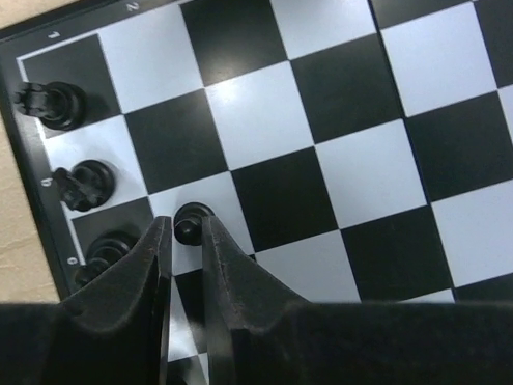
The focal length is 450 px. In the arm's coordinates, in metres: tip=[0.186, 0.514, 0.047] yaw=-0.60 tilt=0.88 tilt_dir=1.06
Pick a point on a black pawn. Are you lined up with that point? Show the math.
Black pawn: at (183, 217)
Where the gripper would land if it went straight down: (191, 218)
Offset right in the image ≈ -0.003 m
Offset up in the image ≈ 0.001 m
Image right, in the arm's axes = (cos(yaw), sin(yaw)) = (cos(-0.60), sin(-0.60)) = (0.825, -0.565)
Image up, in the arm's axes = (-sin(yaw), cos(yaw)) = (0.565, 0.825)
Move = offset right × image right + offset up × image up = -0.003 × (0.825, -0.565) + 0.001 × (0.565, 0.825) = (-0.002, 0.003) m
Goal = tip + move = (0.186, 0.514) + (-0.002, 0.003) = (0.184, 0.517) m
Length of the move = √((-0.002)² + 0.003²) = 0.004 m
Lined up (within 0.02 m)? 0.004 < 0.02, so yes
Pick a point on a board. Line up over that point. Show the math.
Board: at (348, 80)
Where the gripper would land if it went straight down: (191, 218)
Offset right in the image ≈ 0.055 m
Offset up in the image ≈ 0.050 m
Image right, in the arm's axes = (cos(yaw), sin(yaw)) = (cos(-0.60), sin(-0.60)) = (0.825, -0.565)
Image up, in the arm's axes = (-sin(yaw), cos(yaw)) = (0.565, 0.825)
Move = offset right × image right + offset up × image up = 0.055 × (0.825, -0.565) + 0.050 × (0.565, 0.825) = (0.074, 0.010) m
Goal = tip + move = (0.186, 0.514) + (0.074, 0.010) = (0.260, 0.524) m
Length of the move = √(0.074² + 0.010²) = 0.075 m
Already lined up (within 0.02 m)? 0.075 ≥ 0.02, so no
